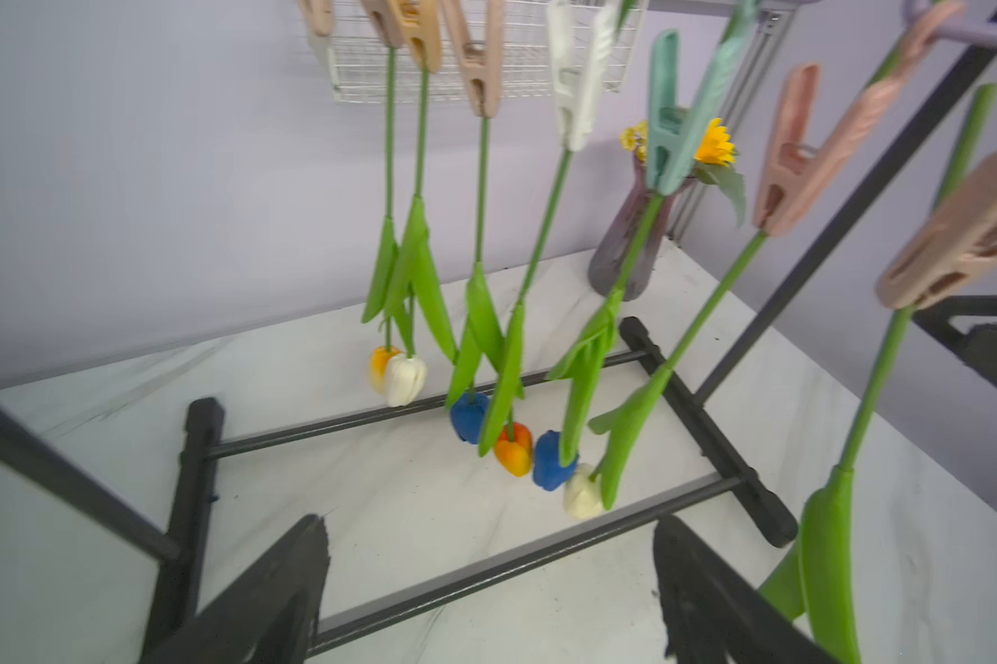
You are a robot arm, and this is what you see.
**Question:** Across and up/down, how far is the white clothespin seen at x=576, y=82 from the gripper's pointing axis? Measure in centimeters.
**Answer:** 3.0 cm right, then 9.9 cm up.

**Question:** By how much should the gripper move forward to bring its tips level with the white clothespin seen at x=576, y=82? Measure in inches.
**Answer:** About 3.8 in.

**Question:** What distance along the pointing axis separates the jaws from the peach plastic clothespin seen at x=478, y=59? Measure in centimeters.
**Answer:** About 15.9 cm.

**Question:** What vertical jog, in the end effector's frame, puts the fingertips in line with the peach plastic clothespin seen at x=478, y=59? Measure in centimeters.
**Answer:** 11.2 cm up.

